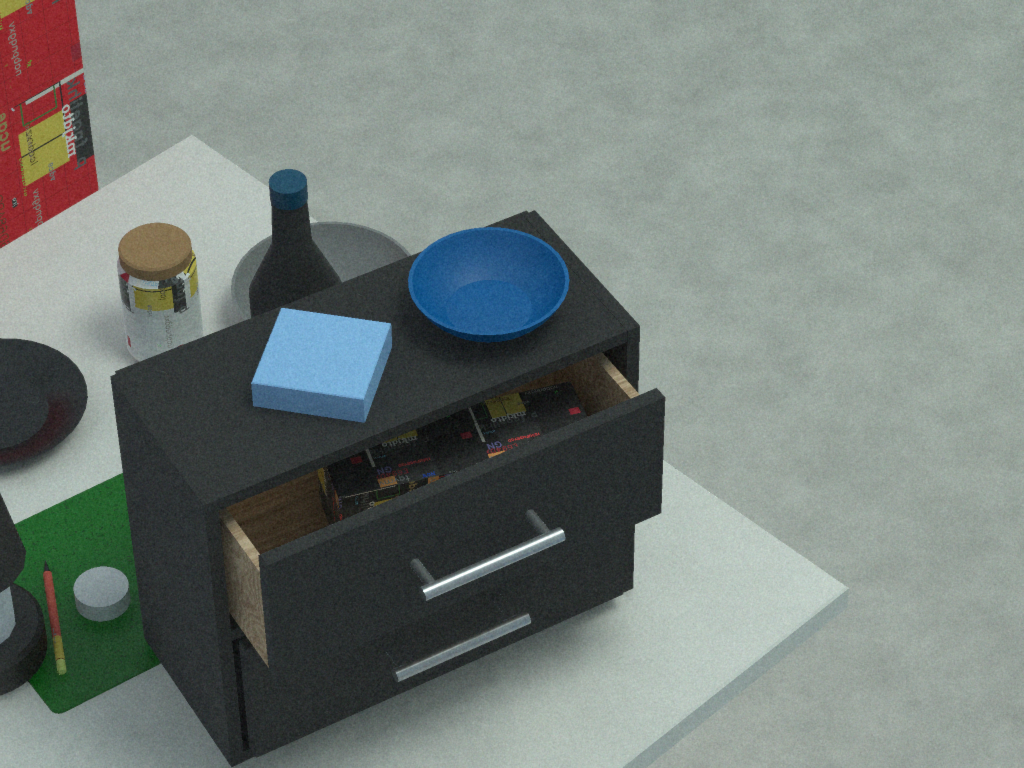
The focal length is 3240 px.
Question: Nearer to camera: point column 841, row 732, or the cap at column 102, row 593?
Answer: The cap at column 102, row 593 is closest.

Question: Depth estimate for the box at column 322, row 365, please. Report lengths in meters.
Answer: Depth: 2.37 m.

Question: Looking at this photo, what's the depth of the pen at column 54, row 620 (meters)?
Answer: The pen at column 54, row 620 sits about 2.60 m away.

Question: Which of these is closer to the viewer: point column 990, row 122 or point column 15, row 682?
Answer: That would be point column 15, row 682.

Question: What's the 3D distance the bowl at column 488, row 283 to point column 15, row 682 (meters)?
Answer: Best guess: 0.49 m.

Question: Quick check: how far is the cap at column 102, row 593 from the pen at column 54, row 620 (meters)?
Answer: Roughly 0.04 m in a straight line.

